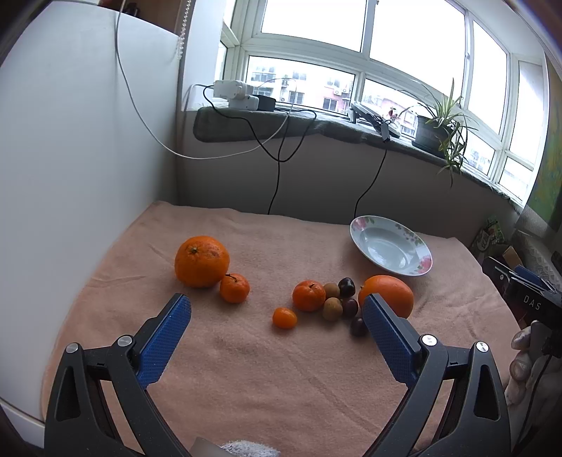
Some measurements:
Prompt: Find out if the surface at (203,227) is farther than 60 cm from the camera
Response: no

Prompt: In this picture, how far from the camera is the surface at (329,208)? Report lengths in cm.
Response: That's 57.7 cm.

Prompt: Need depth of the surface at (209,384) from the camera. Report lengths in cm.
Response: Somewhere near 16.4 cm.

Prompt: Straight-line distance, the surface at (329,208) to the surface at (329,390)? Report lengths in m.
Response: Close to 0.474 m.

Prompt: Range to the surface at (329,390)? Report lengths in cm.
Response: Looks like 17.2 cm.

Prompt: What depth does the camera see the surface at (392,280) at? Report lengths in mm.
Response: The surface at (392,280) sits about 241 mm away.

